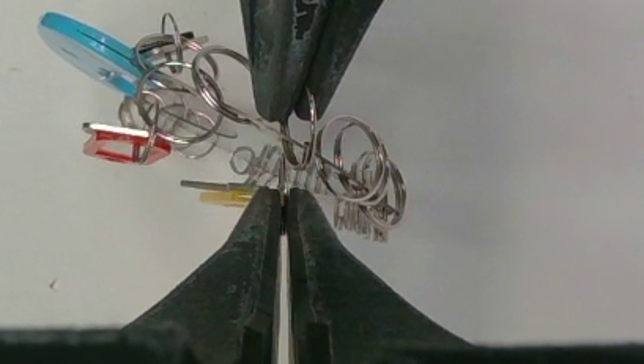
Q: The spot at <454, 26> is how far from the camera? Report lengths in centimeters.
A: The range from the camera to the spot at <454, 26> is 38.6 centimeters.
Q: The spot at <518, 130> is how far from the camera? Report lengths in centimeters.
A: The range from the camera to the spot at <518, 130> is 40.5 centimeters.
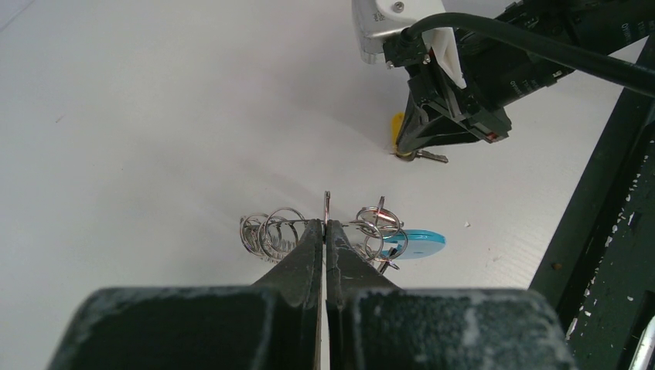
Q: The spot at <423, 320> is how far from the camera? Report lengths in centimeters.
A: The range from the camera to the spot at <423, 320> is 3.2 centimeters.
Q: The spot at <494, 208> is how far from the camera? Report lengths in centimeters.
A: The range from the camera to the spot at <494, 208> is 31.6 centimeters.
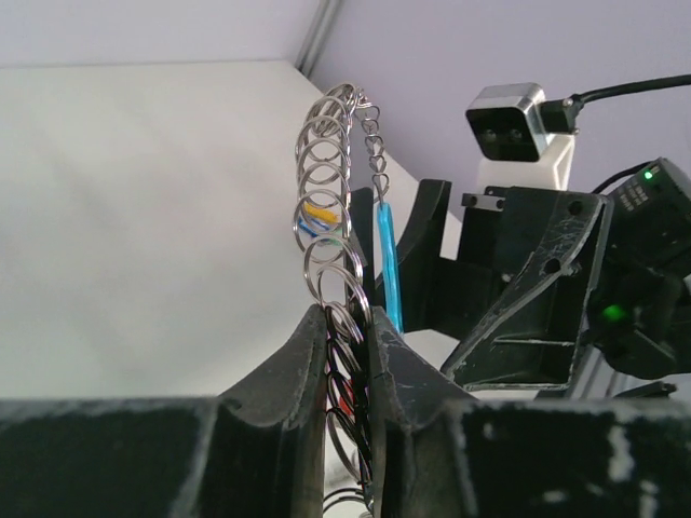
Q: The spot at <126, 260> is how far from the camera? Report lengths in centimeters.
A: The range from the camera to the spot at <126, 260> is 44.9 centimeters.
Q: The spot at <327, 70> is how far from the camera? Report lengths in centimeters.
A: The range from the camera to the spot at <327, 70> is 90.3 centimeters.
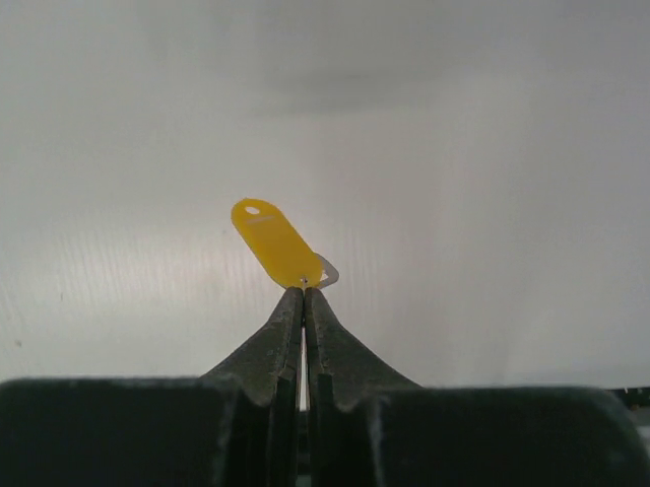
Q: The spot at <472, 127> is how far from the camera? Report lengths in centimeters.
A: The range from the camera to the spot at <472, 127> is 24.6 centimeters.
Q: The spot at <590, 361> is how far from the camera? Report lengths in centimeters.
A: The range from the camera to the spot at <590, 361> is 32.3 centimeters.
